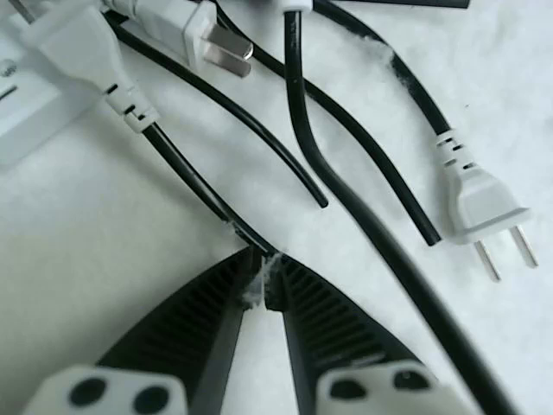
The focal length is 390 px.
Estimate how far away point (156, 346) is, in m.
0.09
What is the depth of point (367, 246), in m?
0.14
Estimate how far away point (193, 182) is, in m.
0.12
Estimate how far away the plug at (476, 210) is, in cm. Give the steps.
Actual span: about 2.5 cm
Endpoints: (454, 232), (504, 185)
Span in pixels = sqrt((504 - 454)^2 + (232 - 185)^2) = 69 px
Distance = focal length * actual span / span in pixels = 390 * 2.5 / 69 = 14.1 cm
